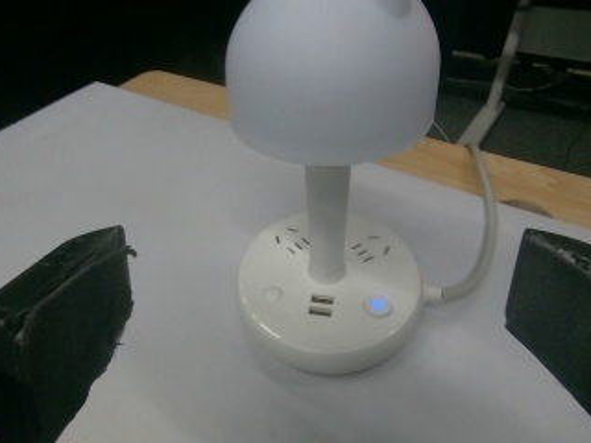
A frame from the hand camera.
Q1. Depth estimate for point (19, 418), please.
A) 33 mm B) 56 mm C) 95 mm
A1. B

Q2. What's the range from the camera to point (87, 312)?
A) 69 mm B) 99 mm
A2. A

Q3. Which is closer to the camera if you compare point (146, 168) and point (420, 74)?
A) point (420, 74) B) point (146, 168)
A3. A

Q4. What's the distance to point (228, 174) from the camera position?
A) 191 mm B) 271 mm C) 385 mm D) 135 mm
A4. C

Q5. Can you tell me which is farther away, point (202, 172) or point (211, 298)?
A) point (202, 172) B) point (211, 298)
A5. A

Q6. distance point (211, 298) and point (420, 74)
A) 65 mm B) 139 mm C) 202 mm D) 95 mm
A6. C

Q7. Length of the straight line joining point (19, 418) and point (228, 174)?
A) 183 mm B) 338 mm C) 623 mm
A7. B

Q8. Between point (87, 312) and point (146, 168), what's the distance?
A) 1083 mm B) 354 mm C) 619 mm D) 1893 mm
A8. B

